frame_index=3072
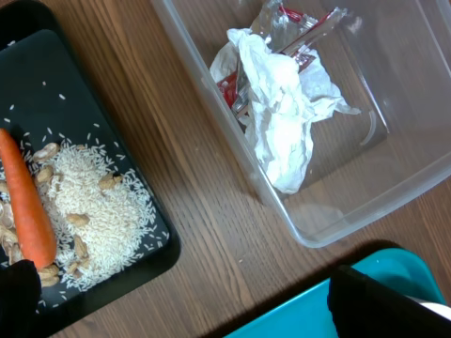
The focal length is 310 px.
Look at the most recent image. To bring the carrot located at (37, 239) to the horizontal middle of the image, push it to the right.
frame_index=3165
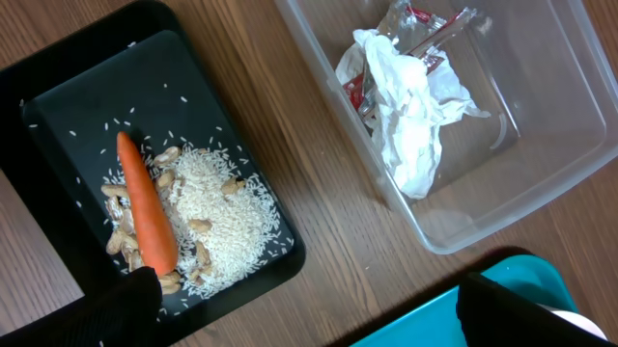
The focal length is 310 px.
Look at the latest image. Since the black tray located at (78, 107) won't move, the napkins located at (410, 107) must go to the left in the image to meet it.
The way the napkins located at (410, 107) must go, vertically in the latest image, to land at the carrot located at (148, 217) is down.
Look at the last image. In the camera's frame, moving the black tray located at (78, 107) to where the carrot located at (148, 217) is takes 7.2 cm right, 10.2 cm down and 1.1 cm back.
